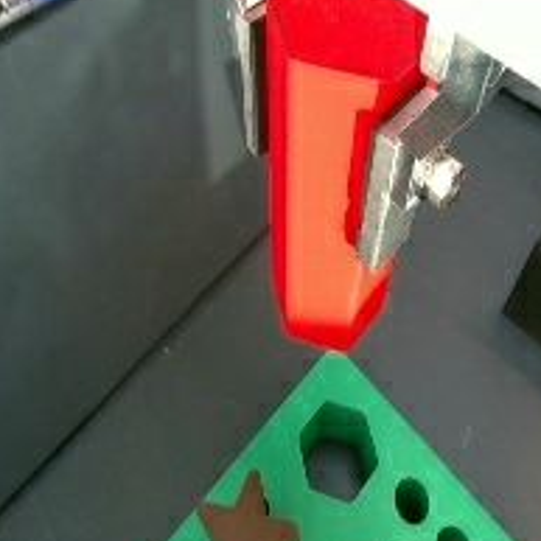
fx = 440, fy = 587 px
Seen from the camera, the spot at pixel [88, 35] lies further off than the spot at pixel [309, 149] by about 9.2 in.
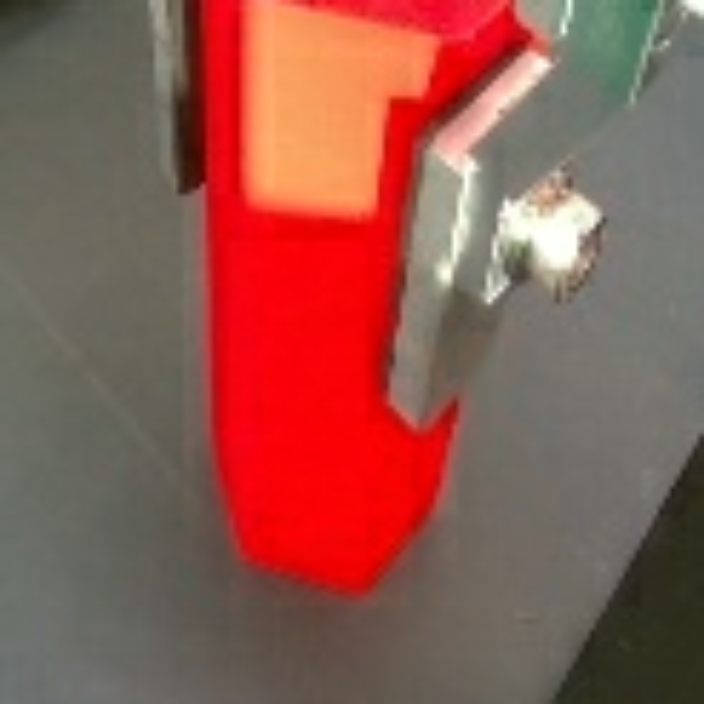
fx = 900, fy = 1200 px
Seen from the camera, the spot at pixel [517, 495] lies further off than the spot at pixel [329, 203] by about 3.1 in.
